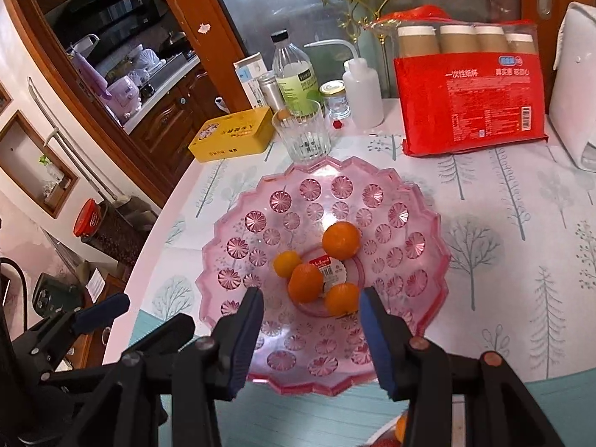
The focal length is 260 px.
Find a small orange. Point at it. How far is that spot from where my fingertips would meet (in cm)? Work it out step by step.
Where the fingertips would meet: pixel (313, 297), depth ≈ 12.9 cm
Small orange: pixel (341, 237), depth ≈ 29.9 cm
Forward = object depth - fingertip depth = 29.9 - 12.9 = 17.0 cm
Right of the fingertips ≈ 3.5 cm
Down from the fingertips ≈ -2.4 cm
Total distance = √(forward² + right² + down²) = √(17.0² + 3.5² + (-2.4)²) = 17.5 cm
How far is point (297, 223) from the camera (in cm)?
35.2
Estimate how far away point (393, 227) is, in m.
0.292
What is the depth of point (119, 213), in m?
1.182
